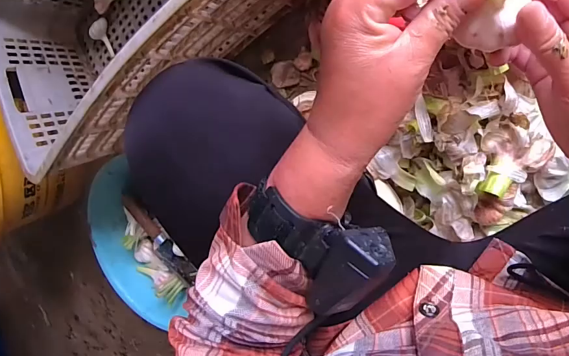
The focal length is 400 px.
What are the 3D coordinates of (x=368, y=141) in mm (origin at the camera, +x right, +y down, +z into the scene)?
(47, -20, 218)

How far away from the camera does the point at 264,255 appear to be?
0.251 m

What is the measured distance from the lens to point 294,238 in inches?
9.76

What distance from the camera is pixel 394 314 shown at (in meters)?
0.290

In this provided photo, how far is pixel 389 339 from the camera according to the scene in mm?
263

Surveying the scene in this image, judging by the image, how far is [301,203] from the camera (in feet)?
0.795

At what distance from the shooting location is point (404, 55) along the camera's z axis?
19.8 centimetres

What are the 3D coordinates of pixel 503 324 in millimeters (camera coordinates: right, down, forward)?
(131, 102, 223)

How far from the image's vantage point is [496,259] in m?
0.358

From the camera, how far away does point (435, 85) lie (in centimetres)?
55.4

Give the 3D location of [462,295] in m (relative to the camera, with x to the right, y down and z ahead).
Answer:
(0.125, 0.092, 0.273)

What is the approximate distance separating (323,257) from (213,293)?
0.095m

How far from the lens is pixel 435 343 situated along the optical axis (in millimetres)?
221
